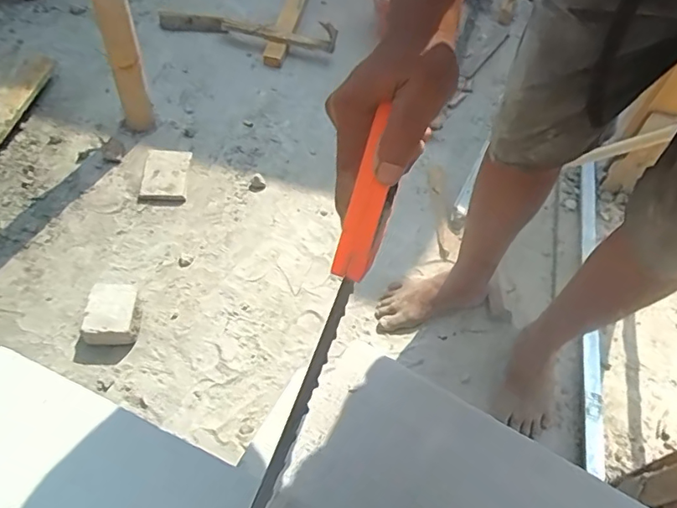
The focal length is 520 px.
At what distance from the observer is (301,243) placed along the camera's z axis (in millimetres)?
1137

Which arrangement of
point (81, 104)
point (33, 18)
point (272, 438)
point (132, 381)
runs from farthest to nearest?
point (33, 18)
point (81, 104)
point (132, 381)
point (272, 438)

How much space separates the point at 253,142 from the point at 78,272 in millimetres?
510

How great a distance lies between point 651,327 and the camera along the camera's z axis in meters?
1.08

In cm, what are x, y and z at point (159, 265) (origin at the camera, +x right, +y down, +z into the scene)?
(-37.5, 2.4, 109.1)

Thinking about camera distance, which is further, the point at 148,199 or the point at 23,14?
the point at 23,14

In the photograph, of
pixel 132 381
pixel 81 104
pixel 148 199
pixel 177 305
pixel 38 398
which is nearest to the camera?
pixel 38 398

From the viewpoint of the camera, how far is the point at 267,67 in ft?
4.87

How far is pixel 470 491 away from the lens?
477mm

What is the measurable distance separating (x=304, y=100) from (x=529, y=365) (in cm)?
89.2

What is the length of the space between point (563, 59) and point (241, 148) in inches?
34.33

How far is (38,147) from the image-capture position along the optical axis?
4.118 feet

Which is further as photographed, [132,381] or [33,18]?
[33,18]

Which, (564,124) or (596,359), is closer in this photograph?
(564,124)

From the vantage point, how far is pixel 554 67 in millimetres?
583

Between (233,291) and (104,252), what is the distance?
0.30 metres

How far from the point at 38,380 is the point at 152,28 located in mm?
1396

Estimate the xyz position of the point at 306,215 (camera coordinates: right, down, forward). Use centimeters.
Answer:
(-7.3, -8.7, 118.5)

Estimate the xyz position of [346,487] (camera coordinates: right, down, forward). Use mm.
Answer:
(7, 208, 465)

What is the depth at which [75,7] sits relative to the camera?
62.51 inches

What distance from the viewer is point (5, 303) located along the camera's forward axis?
1029 mm

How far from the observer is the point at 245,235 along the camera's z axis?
114.5cm

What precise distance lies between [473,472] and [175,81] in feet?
4.20
